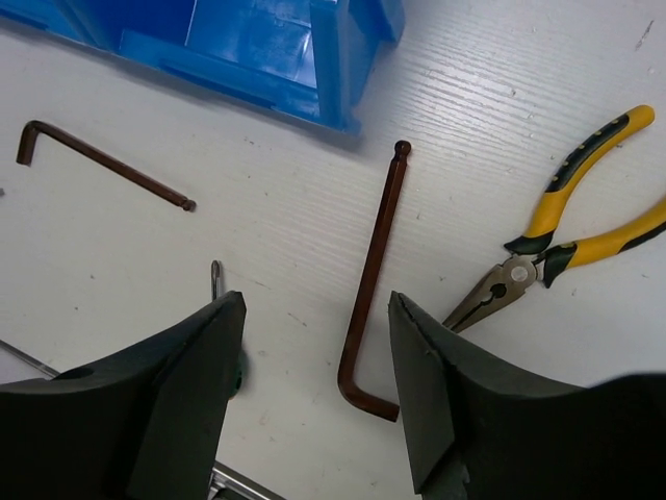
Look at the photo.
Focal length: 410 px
Should I tell a person facing the camera to turn to their left from the yellow plier handle at pixel (x=635, y=120) to find the brown hex key at pixel (x=355, y=395)?
no

To move the view from the brown hex key at pixel (x=355, y=395) over to the yellow plier handle at pixel (x=635, y=120), should the frame pan left or right?
right

Turn the image a quarter turn counterclockwise. Which of the brown hex key at pixel (x=355, y=395) or the yellow plier handle at pixel (x=635, y=120) would then be further left?
the yellow plier handle

